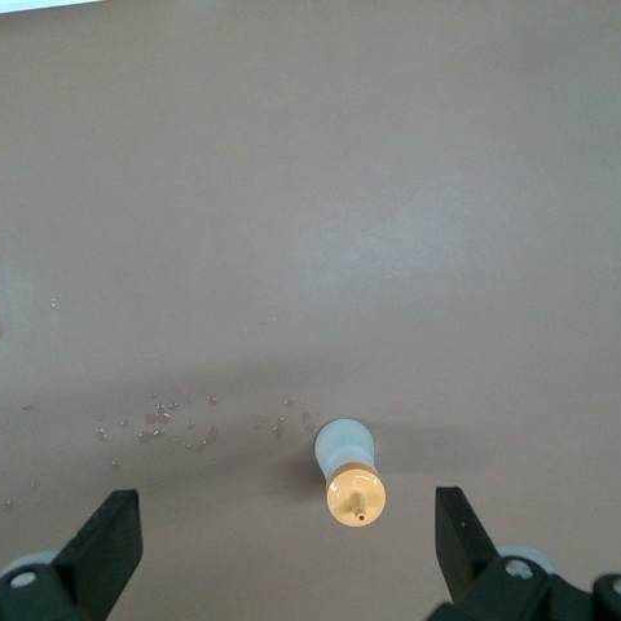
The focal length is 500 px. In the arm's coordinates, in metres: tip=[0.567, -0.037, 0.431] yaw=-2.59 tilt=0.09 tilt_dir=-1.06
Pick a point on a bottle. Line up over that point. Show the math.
Bottle: pixel (351, 472)
Where the gripper would land: (309, 353)
Gap right in the image ≈ 0.038 m
Gap up in the image ≈ -0.093 m
Image right, in the arm's axes = (cos(yaw), sin(yaw)) = (cos(-2.59), sin(-2.59)) = (-0.852, -0.524)
Image up, in the arm's axes = (-sin(yaw), cos(yaw)) = (0.524, -0.852)
Move = gap right × image right + gap up × image up = 0.038 × (-0.852, -0.524) + (-0.093) × (0.524, -0.852) = (-0.081, 0.059) m
Goal = tip + move = (0.567, -0.037) + (-0.081, 0.059) = (0.486, 0.022) m
Distance to move = √((-0.081)² + 0.059²) = 0.100 m
Lined up before the move (within 0.02 m)? 0.100 ≥ 0.02, so no
